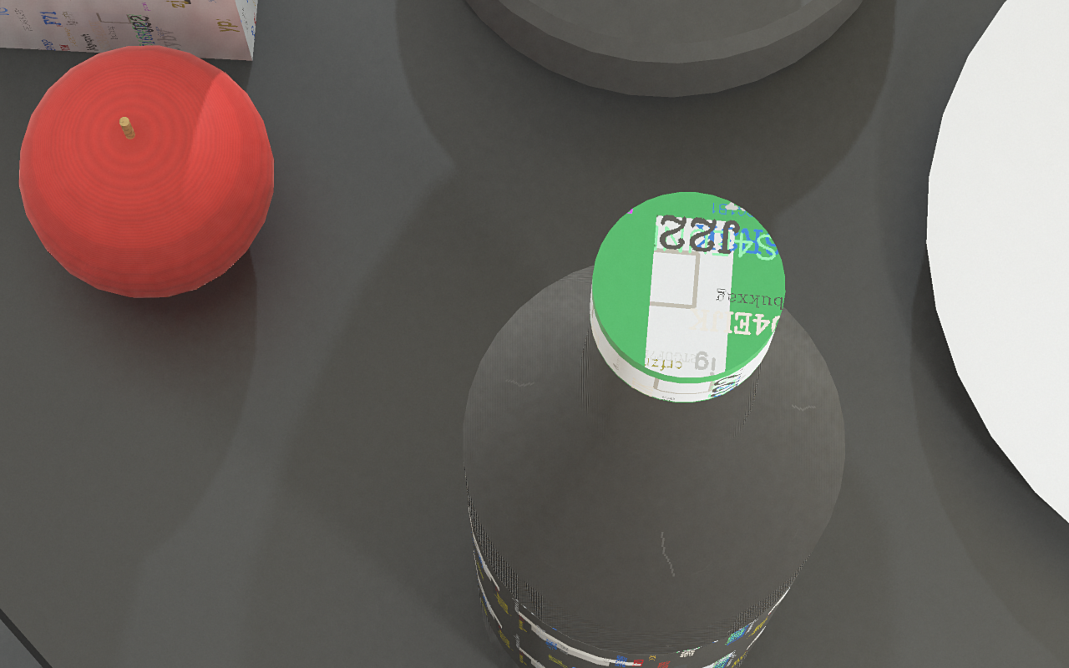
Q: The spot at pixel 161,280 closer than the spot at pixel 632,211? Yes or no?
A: No.
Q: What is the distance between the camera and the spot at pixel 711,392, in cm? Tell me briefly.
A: It's about 41.2cm away.
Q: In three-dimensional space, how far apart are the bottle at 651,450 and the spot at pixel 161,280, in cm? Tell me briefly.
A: About 25.6cm, straight-line.
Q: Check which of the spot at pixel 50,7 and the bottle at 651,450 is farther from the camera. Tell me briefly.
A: The spot at pixel 50,7.
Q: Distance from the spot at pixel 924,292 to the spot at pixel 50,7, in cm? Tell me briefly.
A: Roughly 25.1cm.
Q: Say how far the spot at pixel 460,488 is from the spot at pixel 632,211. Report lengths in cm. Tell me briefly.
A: They're about 30.3cm apart.
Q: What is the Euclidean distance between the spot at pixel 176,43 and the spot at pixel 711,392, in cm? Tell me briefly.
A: 34.6cm
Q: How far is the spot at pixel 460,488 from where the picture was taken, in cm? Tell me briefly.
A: It's 70.1cm away.
